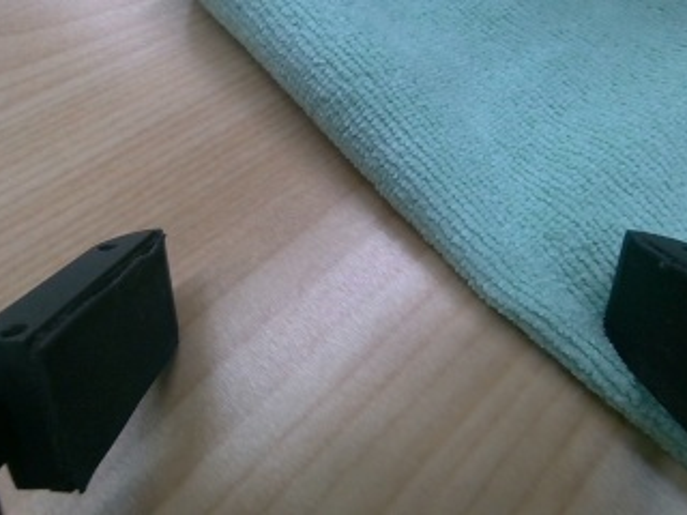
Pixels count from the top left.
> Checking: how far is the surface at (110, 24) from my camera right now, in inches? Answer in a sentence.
Seen from the camera, the surface at (110, 24) lies at a depth of 5.3in.
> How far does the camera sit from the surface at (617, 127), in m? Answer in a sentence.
Looking through the camera, the surface at (617, 127) is about 0.108m away.
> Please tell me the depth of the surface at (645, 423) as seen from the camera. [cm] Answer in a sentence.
The surface at (645, 423) lies at roughly 8.4cm from the camera.
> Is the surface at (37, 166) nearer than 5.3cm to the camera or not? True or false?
False
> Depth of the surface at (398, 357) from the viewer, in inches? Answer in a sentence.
The camera is separated from the surface at (398, 357) by 3.7in.
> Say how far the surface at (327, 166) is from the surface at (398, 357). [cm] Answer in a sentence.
The segment joining the surface at (327, 166) and the surface at (398, 357) has a length of 4.9cm.
